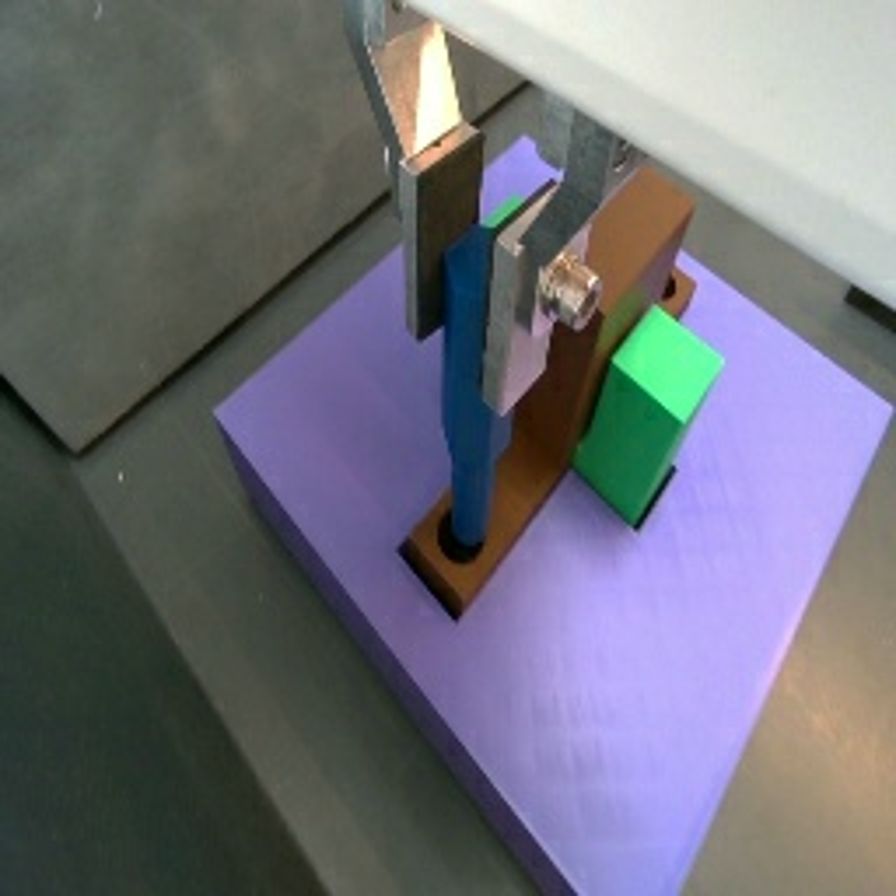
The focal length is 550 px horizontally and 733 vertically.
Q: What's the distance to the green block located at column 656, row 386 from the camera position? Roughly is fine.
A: 19cm
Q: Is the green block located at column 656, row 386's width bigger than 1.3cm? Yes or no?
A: yes
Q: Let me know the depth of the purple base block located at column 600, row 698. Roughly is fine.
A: 20cm
